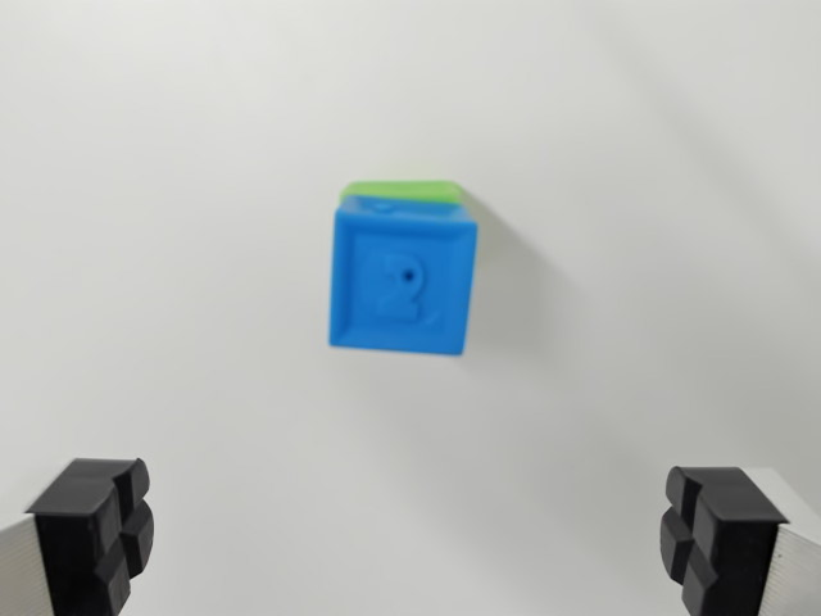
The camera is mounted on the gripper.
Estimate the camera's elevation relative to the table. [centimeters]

33.9 cm

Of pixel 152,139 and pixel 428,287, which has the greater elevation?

pixel 428,287

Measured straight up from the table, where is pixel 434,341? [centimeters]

10.1 cm

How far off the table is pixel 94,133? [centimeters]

0.0 cm

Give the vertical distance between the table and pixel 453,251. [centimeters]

9.8 cm

